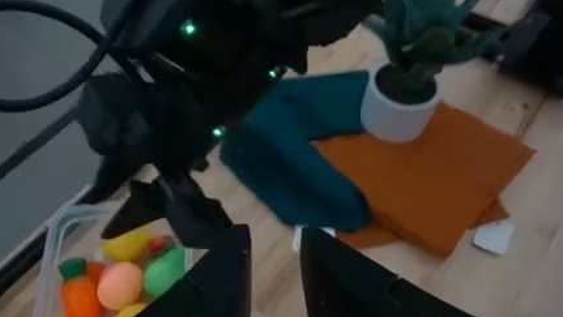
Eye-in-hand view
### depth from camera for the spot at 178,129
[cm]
The spot at 178,129 is at a depth of 29.4 cm.

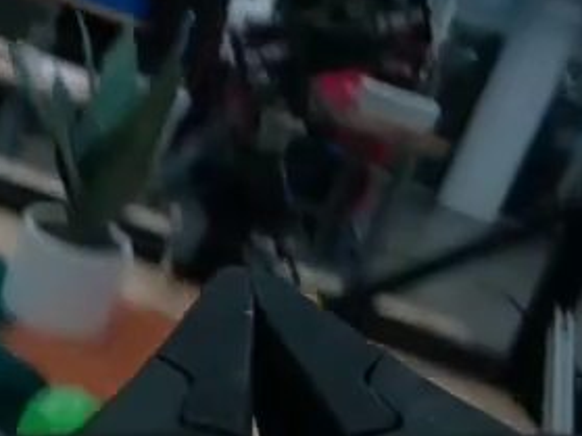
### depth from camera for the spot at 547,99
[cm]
The spot at 547,99 is at a depth of 494.3 cm.

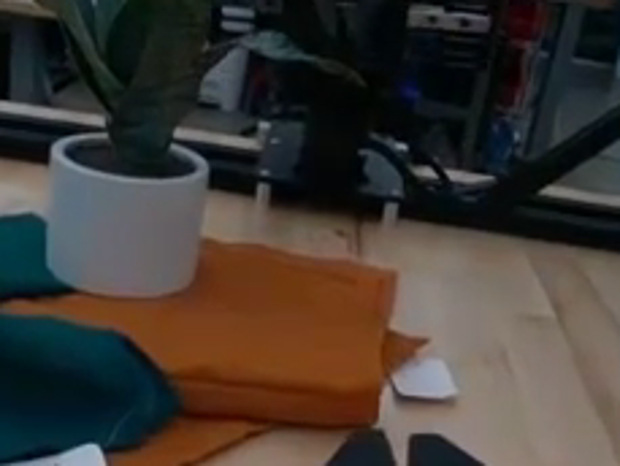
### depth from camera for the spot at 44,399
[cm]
The spot at 44,399 is at a depth of 38.7 cm.

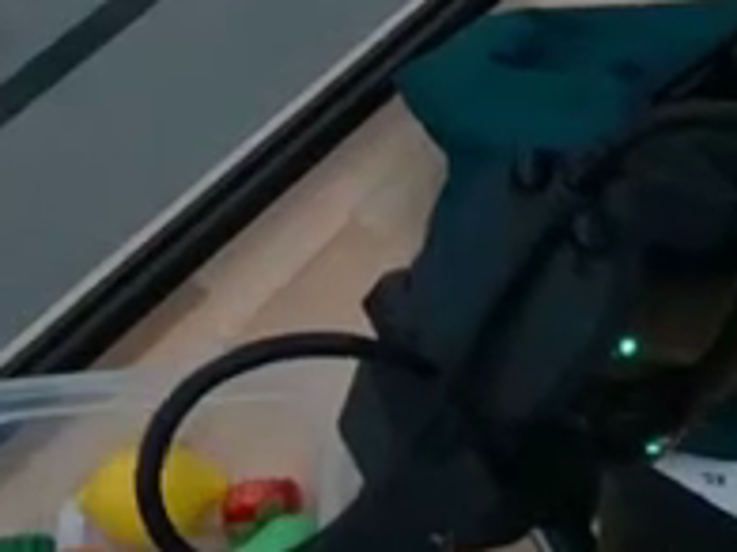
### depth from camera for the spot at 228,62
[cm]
The spot at 228,62 is at a depth of 193.4 cm.

